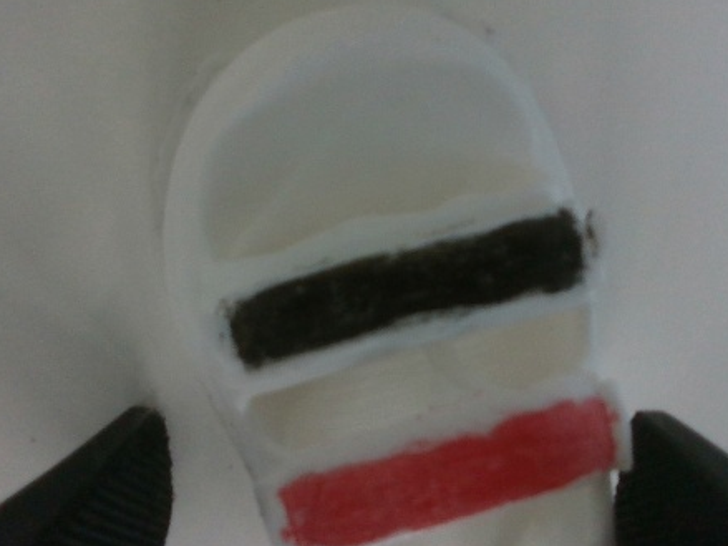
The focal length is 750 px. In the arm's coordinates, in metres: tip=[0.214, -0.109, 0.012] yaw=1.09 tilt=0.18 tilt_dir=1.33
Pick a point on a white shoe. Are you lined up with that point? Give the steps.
White shoe: at (400, 284)
Spot straight below the gripper: (369, 427)
Error right in the picture: about -0.003 m
Error up in the picture: about 0.038 m
Picture right, in the arm's axes = (cos(yaw), sin(yaw)) = (cos(1.09), sin(1.09)) = (0.462, 0.887)
Picture up, in the arm's axes = (-sin(yaw), cos(yaw)) = (-0.887, 0.462)
Move = error right * picture right + error up * picture up = -0.003 * (0.462, 0.887) + 0.038 * (-0.887, 0.462) = (-0.035, 0.015) m
Goal = tip + move = (0.214, -0.109) + (-0.035, 0.015) = (0.179, -0.094) m
Length of the move = sqrt((-0.035)^2 + 0.015^2) = 0.038 m
Lined up (within 0.02 m)? 0.038 >= 0.02, so no
